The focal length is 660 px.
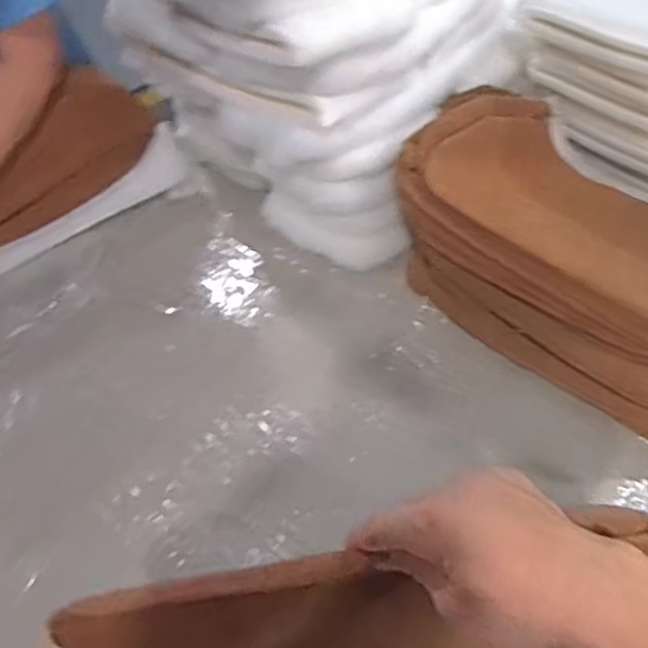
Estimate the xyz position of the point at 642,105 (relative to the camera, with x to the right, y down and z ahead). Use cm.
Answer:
(46.5, -31.5, 86.2)

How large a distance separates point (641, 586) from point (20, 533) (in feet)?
2.236

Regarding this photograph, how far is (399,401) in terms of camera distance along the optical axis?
39.92 inches

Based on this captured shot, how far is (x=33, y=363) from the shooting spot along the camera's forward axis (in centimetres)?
101.5

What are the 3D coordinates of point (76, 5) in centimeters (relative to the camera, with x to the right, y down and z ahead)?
(-33.7, -44.3, 91.3)

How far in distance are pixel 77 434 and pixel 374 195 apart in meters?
0.472

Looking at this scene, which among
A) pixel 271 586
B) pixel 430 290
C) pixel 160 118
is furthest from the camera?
pixel 160 118

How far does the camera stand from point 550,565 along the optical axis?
0.385 m

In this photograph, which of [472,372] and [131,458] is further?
[472,372]

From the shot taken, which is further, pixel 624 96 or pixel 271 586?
pixel 624 96

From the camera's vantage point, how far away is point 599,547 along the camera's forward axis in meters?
0.385

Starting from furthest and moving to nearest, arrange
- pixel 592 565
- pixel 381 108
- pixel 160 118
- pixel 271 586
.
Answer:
pixel 160 118 > pixel 381 108 > pixel 271 586 > pixel 592 565

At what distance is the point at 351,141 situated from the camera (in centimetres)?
86.3

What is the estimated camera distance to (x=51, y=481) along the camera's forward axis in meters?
0.878

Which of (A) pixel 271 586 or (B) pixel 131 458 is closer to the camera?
(A) pixel 271 586

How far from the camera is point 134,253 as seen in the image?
111.3 centimetres

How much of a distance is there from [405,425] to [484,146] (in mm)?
419

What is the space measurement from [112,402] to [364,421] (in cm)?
33.0

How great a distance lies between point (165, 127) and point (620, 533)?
920 mm

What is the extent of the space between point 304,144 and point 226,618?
53.8cm

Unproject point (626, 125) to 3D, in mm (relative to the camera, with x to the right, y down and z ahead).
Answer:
(449, -292, 891)

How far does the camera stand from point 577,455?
3.056 feet

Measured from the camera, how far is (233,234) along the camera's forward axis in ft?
3.595
